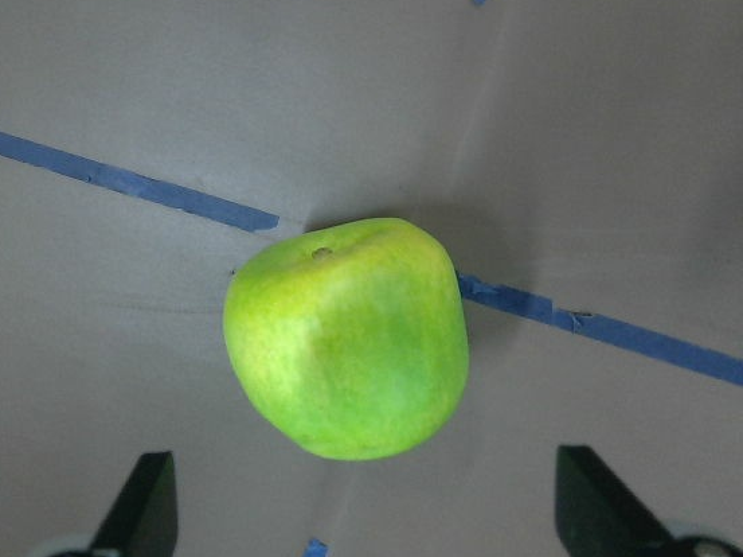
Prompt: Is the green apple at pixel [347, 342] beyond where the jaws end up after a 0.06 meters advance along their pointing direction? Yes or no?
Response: no

